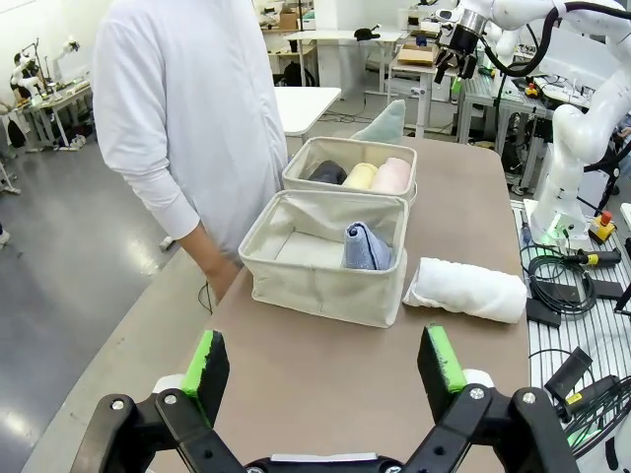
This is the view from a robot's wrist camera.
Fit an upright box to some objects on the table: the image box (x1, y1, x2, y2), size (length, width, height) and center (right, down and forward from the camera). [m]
- white rolled towel: [403, 258, 526, 323]; [0.217, 0.075, 0.081]; [0.273, 0.111, 0.603] m

